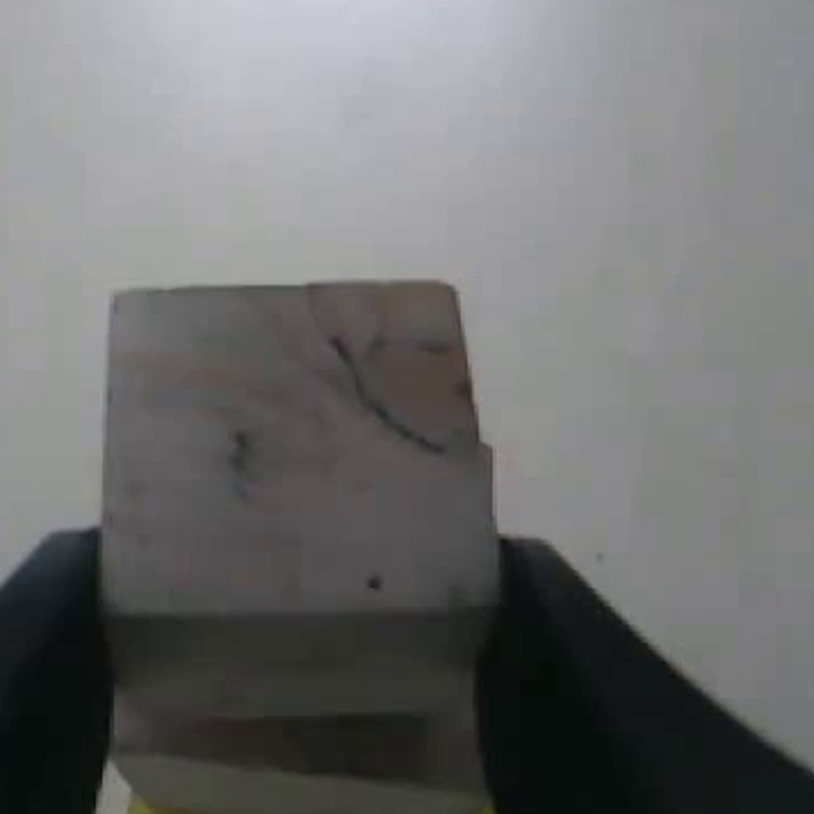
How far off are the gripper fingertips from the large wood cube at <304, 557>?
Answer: approx 1.7 cm
